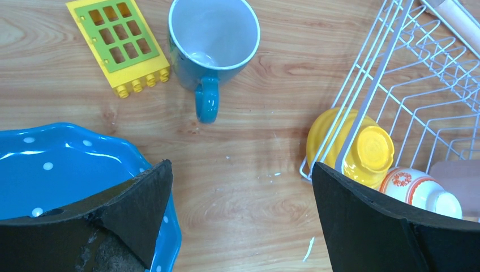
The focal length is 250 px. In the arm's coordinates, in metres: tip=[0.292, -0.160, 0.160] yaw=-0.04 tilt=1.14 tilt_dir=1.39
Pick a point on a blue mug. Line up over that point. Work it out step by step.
Blue mug: pixel (214, 25)
Where the gripper would land: (201, 180)
Gap right in the image ~ -0.006 m (measured parallel to the ground, though from here the point appears right of the landing spot)
Gap up in the image ~ 0.158 m
Image right, in the arm's axes = (cos(yaw), sin(yaw)) = (cos(-0.04), sin(-0.04)) = (0.999, -0.040)
Image up, in the arm's axes = (-sin(yaw), cos(yaw)) = (0.040, 0.999)
Move = gap right * image right + gap up * image up = -0.006 * (0.999, -0.040) + 0.158 * (0.040, 0.999) = (0.000, 0.158) m
Goal = tip + move = (0.292, -0.160) + (0.000, 0.158) = (0.292, -0.002) m
Distance to move = sqrt(0.000**2 + 0.158**2) = 0.158 m
Lined up already (within 0.02 m)? 0.158 >= 0.02, so no
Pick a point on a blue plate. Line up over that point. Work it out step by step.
Blue plate: pixel (64, 162)
Where the gripper would land: (201, 180)
Gap right in the image ~ -0.127 m
Gap up in the image ~ 0.008 m
Image right, in the arm's axes = (cos(yaw), sin(yaw)) = (cos(-0.04), sin(-0.04)) = (0.999, -0.040)
Image up, in the arm's axes = (-sin(yaw), cos(yaw)) = (0.040, 0.999)
Move = gap right * image right + gap up * image up = -0.127 * (0.999, -0.040) + 0.008 * (0.040, 0.999) = (-0.127, 0.013) m
Goal = tip + move = (0.292, -0.160) + (-0.127, 0.013) = (0.165, -0.147) m
Distance to move = sqrt((-0.127)**2 + 0.013**2) = 0.128 m
Lined up already (within 0.02 m)? 0.128 >= 0.02, so no
